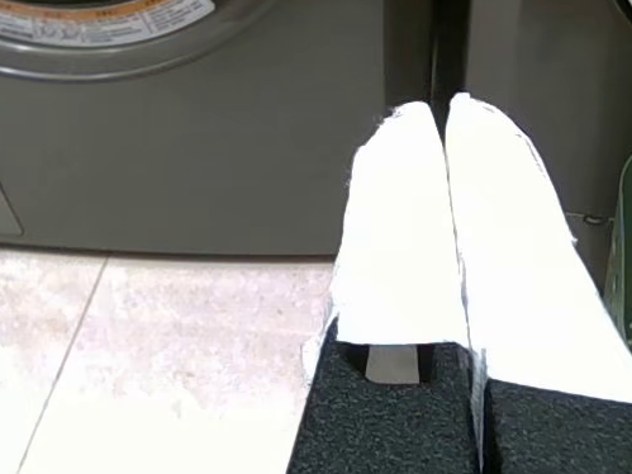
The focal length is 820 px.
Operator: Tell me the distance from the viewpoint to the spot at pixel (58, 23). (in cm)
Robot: 75.2
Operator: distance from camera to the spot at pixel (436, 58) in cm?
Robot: 74.9
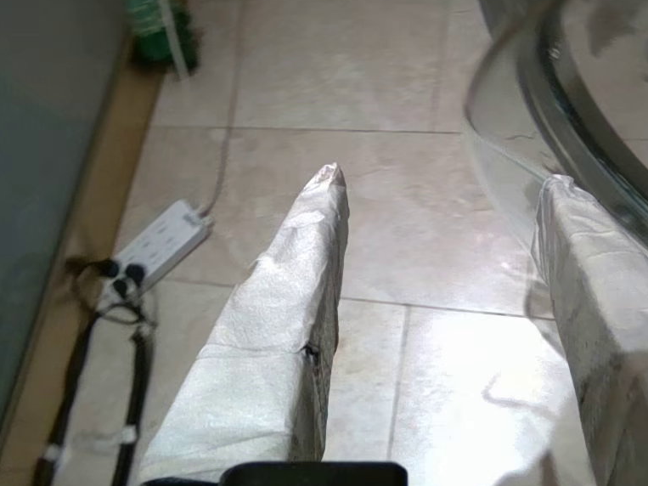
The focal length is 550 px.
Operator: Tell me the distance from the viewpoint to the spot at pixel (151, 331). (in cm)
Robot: 110.3
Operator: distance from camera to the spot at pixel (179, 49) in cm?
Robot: 119.2
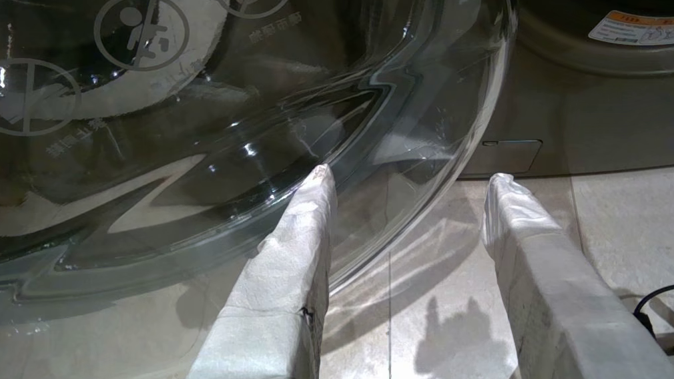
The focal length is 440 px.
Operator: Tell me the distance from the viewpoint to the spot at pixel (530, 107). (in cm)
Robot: 57.6
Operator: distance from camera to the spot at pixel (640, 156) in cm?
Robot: 68.3
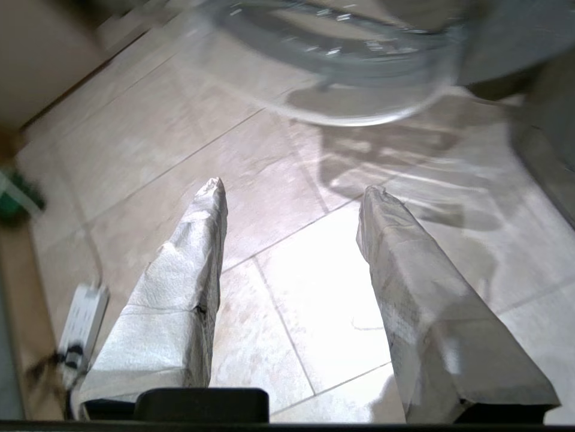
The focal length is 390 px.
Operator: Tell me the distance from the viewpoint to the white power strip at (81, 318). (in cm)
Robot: 99.2
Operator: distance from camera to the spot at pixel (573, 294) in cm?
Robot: 70.1
